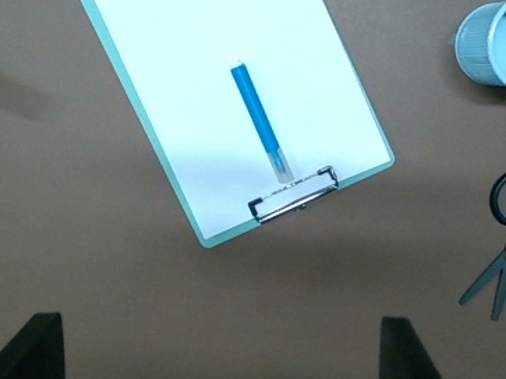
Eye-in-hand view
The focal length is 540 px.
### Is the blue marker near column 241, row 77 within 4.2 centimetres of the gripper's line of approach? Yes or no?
no

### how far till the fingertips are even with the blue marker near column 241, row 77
15.3 inches

